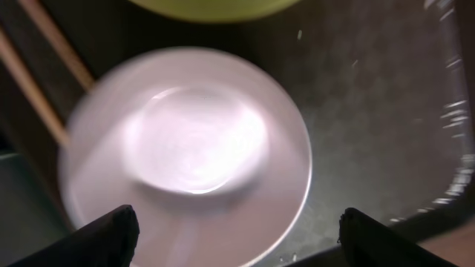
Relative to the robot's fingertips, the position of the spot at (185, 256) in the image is lower.
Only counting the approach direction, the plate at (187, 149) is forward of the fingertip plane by 65 mm.
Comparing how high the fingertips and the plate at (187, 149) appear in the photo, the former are lower.
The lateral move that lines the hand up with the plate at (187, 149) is 33 mm to the left.
